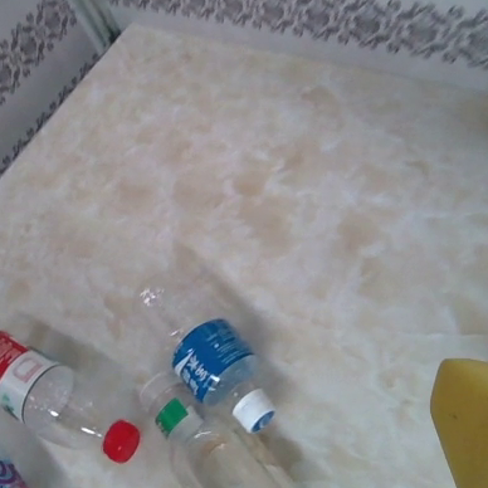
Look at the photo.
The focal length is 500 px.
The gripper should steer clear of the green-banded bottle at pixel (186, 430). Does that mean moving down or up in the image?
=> Up.
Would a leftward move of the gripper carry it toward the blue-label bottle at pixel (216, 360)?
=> Nope.
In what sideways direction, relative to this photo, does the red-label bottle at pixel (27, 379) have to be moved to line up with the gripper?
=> Right.
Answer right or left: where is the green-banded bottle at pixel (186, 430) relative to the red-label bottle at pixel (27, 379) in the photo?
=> Right.
